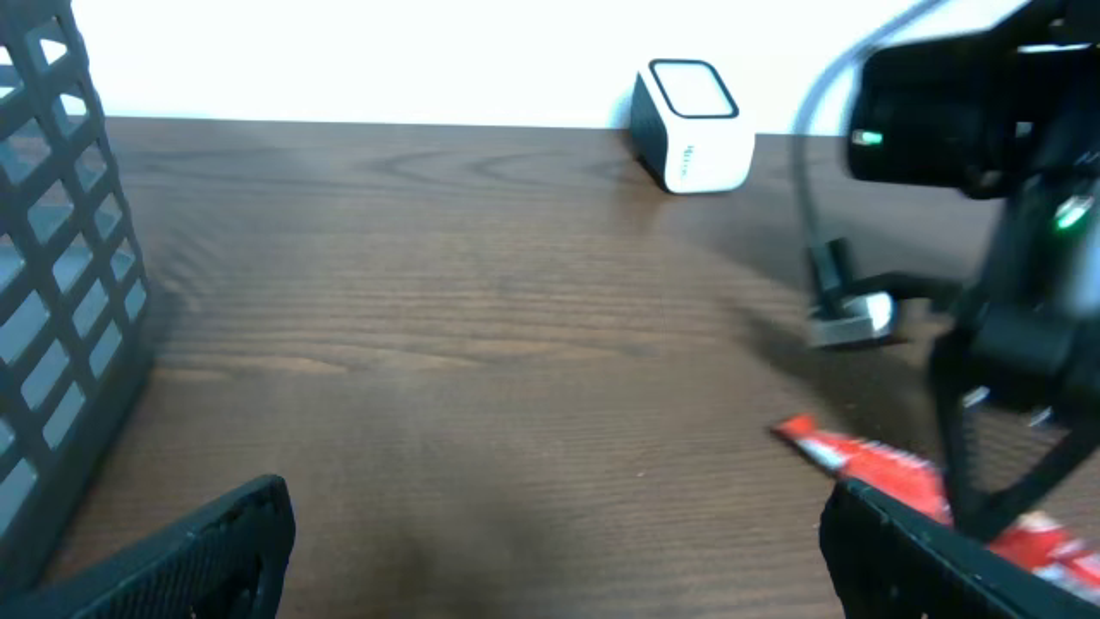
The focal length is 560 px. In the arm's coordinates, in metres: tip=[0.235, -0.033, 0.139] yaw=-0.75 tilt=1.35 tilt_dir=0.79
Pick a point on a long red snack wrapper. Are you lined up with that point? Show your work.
Long red snack wrapper: at (865, 456)
Going straight down, the gripper lands: below the image
Error right in the image ≈ 0.181 m
Error up in the image ≈ 0.127 m
Image right, in the arm's axes = (cos(yaw), sin(yaw)) = (cos(-0.75), sin(-0.75)) = (0.732, -0.682)
Image up, in the arm's axes = (-sin(yaw), cos(yaw)) = (0.682, 0.732)
Move = error right · image right + error up · image up = 0.181 · (0.732, -0.682) + 0.127 · (0.682, 0.732) = (0.219, -0.030) m
New position = tip + move = (0.235, -0.033) + (0.219, -0.030) = (0.454, -0.063) m
Length of the move = √(0.219² + (-0.030)²) = 0.221 m
Lined up (within 0.02 m)? 0.221 ≥ 0.02, so no
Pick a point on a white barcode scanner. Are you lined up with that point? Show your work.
White barcode scanner: at (693, 131)
Going straight down, the gripper lands: below the image
Error right in the image ≈ 0.131 m
Error up in the image ≈ 0.420 m
Image right, in the arm's axes = (cos(yaw), sin(yaw)) = (cos(-0.75), sin(-0.75)) = (0.732, -0.682)
Image up, in the arm's axes = (-sin(yaw), cos(yaw)) = (0.682, 0.732)
Move = error right · image right + error up · image up = 0.131 · (0.732, -0.682) + 0.420 · (0.682, 0.732) = (0.382, 0.218) m
New position = tip + move = (0.235, -0.033) + (0.382, 0.218) = (0.617, 0.185) m
Length of the move = √(0.382² + 0.218²) = 0.440 m
Lined up (within 0.02 m)? 0.440 ≥ 0.02, so no
